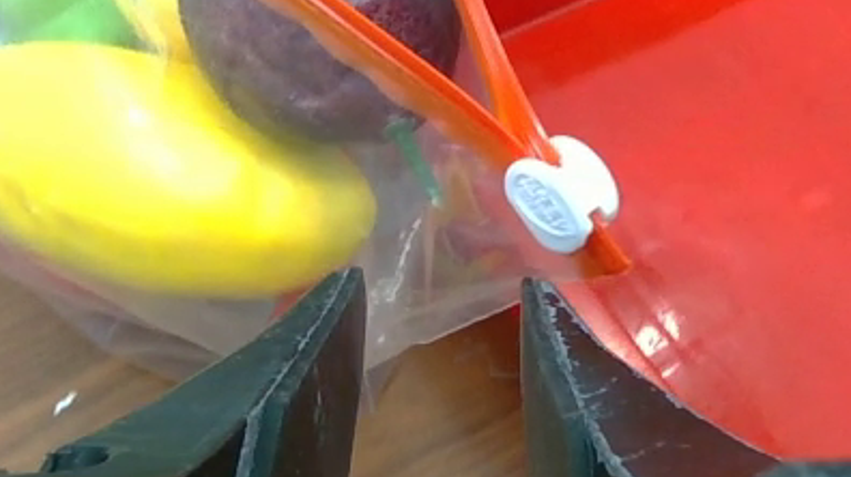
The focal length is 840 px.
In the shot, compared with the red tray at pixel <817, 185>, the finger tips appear lower.
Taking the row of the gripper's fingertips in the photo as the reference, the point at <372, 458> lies below it.
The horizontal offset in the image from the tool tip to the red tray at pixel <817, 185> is 15.4 cm right.
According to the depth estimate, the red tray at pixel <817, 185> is 36.5 cm from the camera.
